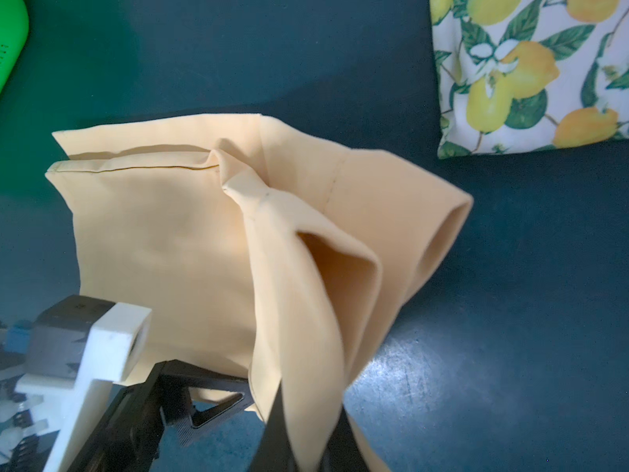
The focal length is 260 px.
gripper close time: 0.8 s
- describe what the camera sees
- A gripper is holding a rumpled beige cloth over a dark surface, with a lemon-print item at the top right and part of a bright green object at the top left.
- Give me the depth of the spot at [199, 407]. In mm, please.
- Roughly 225 mm from the viewpoint.
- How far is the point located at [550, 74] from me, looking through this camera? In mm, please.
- 124 mm from the camera.
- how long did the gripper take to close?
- It took 0.8 s to close.
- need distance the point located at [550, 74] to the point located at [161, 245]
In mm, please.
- roughly 275 mm
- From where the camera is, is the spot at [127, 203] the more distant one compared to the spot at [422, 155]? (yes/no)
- Yes
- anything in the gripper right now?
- yes, a beige piece of fabric
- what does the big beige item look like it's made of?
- woven fabric
